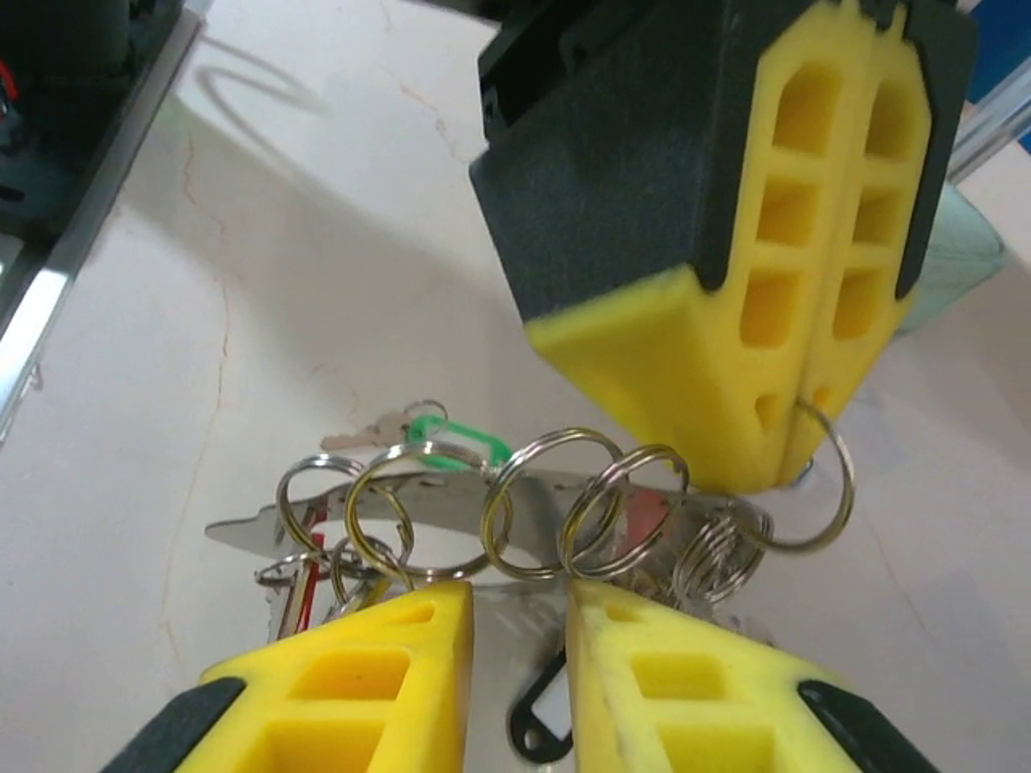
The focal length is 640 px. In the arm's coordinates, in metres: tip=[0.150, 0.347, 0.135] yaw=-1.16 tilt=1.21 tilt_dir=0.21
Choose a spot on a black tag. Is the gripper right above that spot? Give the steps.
Black tag: at (540, 728)
Going straight down, the gripper lands at: (315, 747)
Gap right in the picture ≈ 0.071 m
Gap up in the picture ≈ 0.012 m
Picture right, in the arm's axes = (cos(yaw), sin(yaw)) = (cos(-1.16), sin(-1.16)) = (0.399, -0.917)
Picture up, in the arm's axes = (-sin(yaw), cos(yaw)) = (0.917, 0.399)
Move = gap right × picture right + gap up × picture up = 0.071 × (0.399, -0.917) + 0.012 × (0.917, 0.399) = (0.039, -0.060) m
Goal = tip + move = (0.150, 0.347) + (0.039, -0.060) = (0.189, 0.287) m
Distance to move = √(0.039² + (-0.060)²) = 0.072 m
Lined up (within 0.02 m)? 0.072 ≥ 0.02, so no
